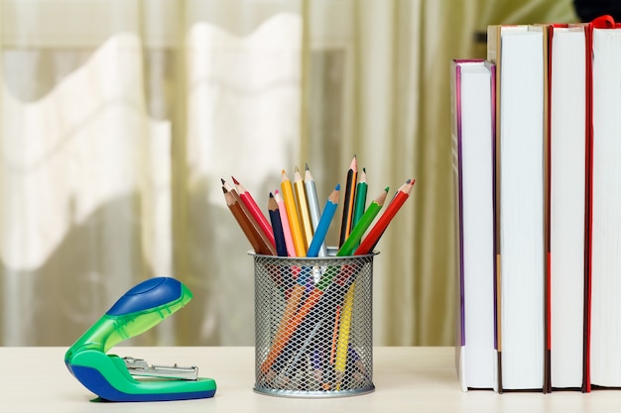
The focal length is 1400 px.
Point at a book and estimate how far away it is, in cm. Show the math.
Location: (520, 200)
Endpoints: (520, 25), (523, 387)
Size in pixels = √((523 − 520)² + (387 − 25)²) = 362 px
True size ≈ 25.6 cm
Depth = focal length × true size / size in pixels = 1400 × 25.6 / 362 = 99.0 cm
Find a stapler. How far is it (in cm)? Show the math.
Location: (132, 368)
Endpoints: (114, 400), (166, 277)
Size in pixels = √((166 − 114)² + (400 − 277)²) = 134 px
True size ≈ 9.2 cm
Depth = focal length × true size / size in pixels = 1400 × 9.2 / 134 = 96.1 cm
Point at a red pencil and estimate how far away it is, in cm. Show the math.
Location: (384, 220)
Endpoints: (359, 255), (413, 179)
Size in pixels = √((413 − 359)² + (255 − 179)²) = 93 px
True size ≈ 6.5 cm
Depth = focal length × true size / size in pixels = 1400 × 6.5 / 93 = 97.8 cm
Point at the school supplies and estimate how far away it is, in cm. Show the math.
Location: (315, 284)
Endpoints: (304, 395), (353, 157)
Size in pixels = √((353 − 304)² + (395 − 157)²) = 243 px
True size ≈ 17.1 cm
Depth = focal length × true size / size in pixels = 1400 × 17.1 / 243 = 98.5 cm
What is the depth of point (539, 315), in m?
0.987
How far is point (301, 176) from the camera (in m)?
1.015
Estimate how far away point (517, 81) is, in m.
0.979
